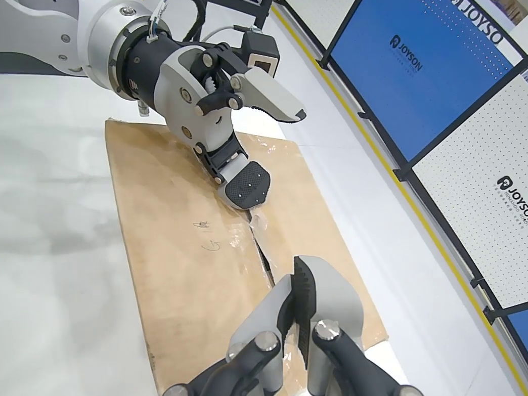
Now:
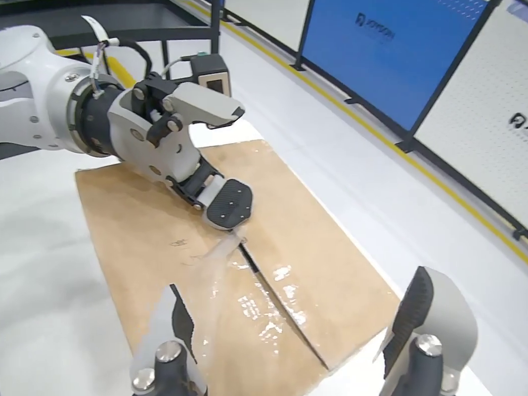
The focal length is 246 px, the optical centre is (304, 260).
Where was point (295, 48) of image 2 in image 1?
[325, 45]
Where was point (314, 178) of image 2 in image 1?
hidden
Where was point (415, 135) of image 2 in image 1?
[413, 168]
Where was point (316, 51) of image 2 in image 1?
[345, 57]
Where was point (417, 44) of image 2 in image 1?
[439, 84]
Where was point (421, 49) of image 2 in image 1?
[441, 90]
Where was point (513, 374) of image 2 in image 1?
out of view
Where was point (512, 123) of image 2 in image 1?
[499, 184]
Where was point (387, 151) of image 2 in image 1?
[383, 174]
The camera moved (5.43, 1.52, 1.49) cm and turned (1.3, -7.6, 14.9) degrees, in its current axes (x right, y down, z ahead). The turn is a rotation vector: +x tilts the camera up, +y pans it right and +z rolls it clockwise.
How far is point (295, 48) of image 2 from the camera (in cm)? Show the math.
Match in image 1: (325, 45)
Lens distortion: too large to triangulate
Estimated depth ≈ 241.1 cm
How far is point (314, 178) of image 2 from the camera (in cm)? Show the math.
Match in image 1: hidden, so can't triangulate
Estimated depth ≈ 159.0 cm
